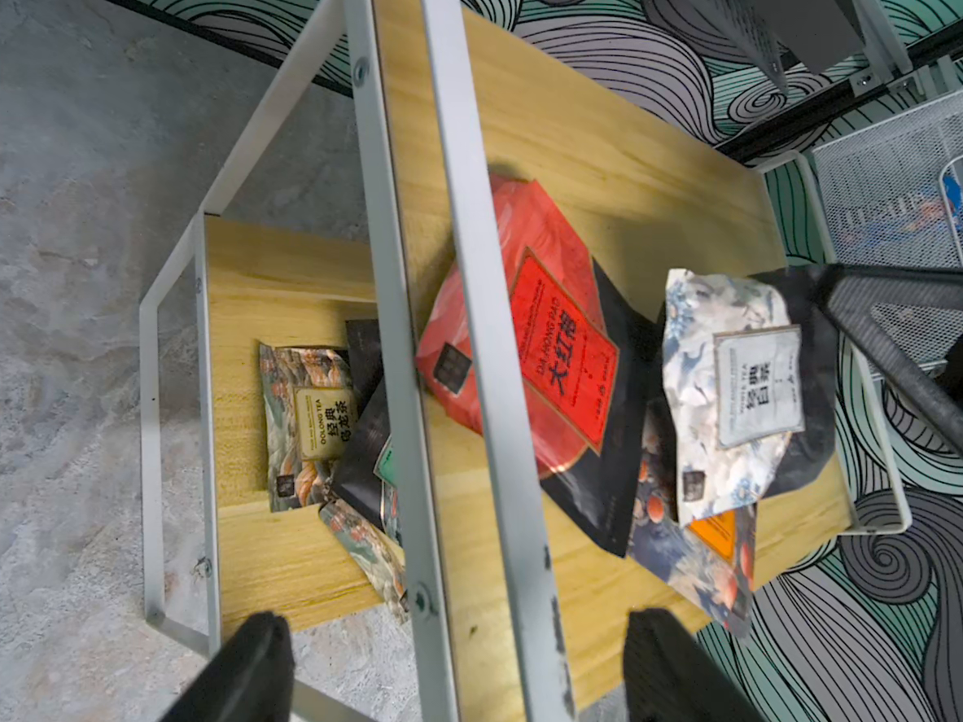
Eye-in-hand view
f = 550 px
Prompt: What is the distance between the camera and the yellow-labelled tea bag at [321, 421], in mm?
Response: 291 millimetres

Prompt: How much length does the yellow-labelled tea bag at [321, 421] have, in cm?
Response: 7.7 centimetres

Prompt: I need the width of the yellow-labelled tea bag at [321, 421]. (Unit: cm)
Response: 4.6 centimetres

